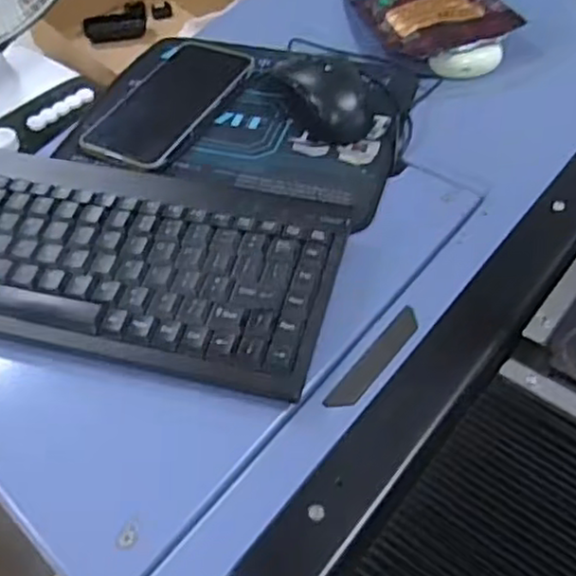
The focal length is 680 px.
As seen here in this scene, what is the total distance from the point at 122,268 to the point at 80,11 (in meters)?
0.93

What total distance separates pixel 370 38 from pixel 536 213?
0.29 meters

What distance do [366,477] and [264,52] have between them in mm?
399

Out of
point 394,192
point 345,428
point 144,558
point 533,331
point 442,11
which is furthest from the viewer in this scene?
point 442,11

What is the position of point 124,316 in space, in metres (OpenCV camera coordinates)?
(-0.097, 0.017, 0.402)

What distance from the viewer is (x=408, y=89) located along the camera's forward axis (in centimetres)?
57.4

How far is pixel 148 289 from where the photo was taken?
0.41 m

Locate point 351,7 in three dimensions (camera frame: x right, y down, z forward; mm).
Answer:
(63, -283, 690)

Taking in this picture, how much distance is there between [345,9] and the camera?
2.268 feet

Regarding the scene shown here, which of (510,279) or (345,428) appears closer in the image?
(345,428)

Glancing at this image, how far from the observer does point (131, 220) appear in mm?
447

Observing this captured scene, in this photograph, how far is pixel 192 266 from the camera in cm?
42.3

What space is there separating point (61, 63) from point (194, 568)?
3.033 ft

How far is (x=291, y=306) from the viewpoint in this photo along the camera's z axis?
400 millimetres

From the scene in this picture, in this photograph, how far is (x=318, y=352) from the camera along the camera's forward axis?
0.40 m

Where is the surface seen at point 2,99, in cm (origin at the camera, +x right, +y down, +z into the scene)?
(-41.8, -27.5, 98.9)

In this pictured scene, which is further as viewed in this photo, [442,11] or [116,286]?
[442,11]

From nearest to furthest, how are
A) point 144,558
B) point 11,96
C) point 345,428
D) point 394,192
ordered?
point 144,558 → point 345,428 → point 394,192 → point 11,96

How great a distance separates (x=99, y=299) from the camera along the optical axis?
0.41 metres

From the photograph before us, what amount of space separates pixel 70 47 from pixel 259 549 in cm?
98.7

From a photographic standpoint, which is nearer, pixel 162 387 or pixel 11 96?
pixel 162 387

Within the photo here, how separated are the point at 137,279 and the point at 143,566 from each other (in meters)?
0.17

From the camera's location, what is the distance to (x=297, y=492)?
350 millimetres
